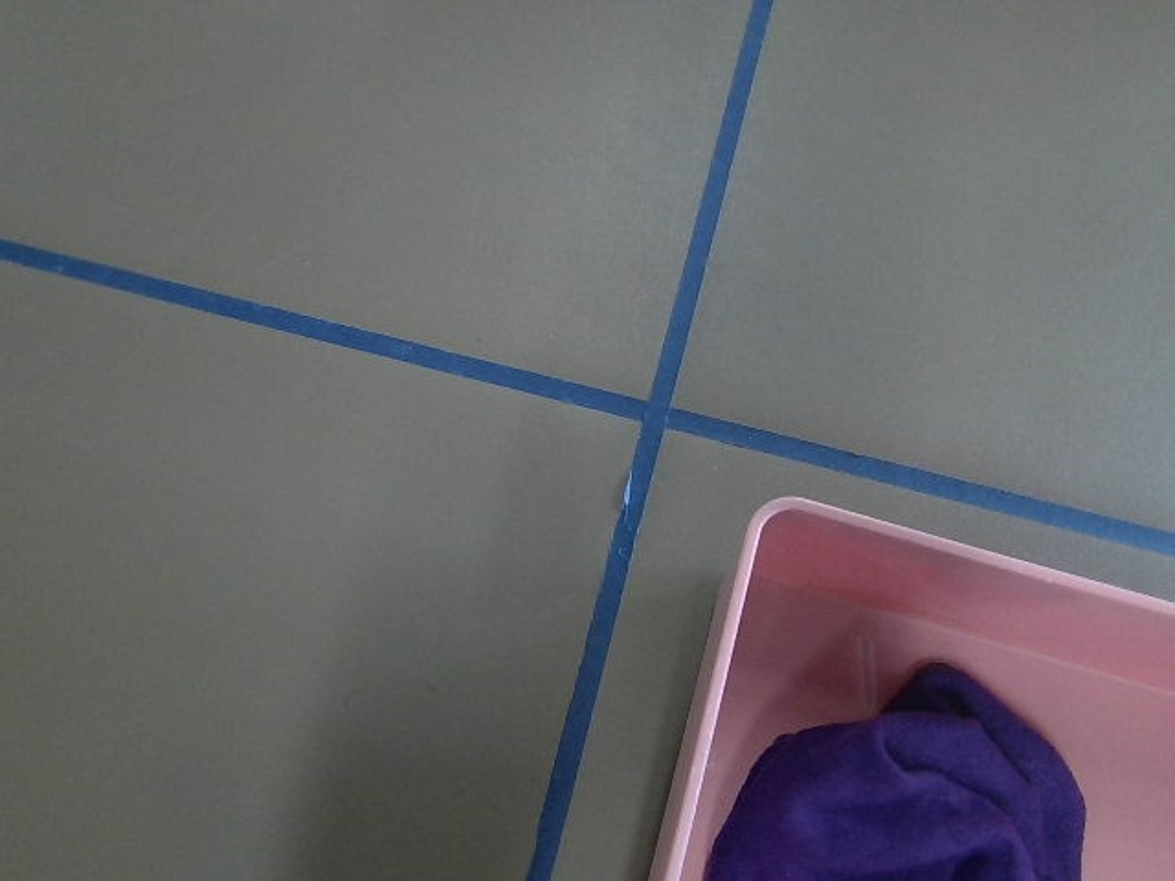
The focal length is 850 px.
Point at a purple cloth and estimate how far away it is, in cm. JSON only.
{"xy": [937, 790], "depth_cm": 30.8}
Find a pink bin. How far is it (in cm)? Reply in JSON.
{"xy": [841, 601], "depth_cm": 36.0}
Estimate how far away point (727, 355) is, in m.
0.39
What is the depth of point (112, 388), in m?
0.39
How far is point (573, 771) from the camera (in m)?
0.34
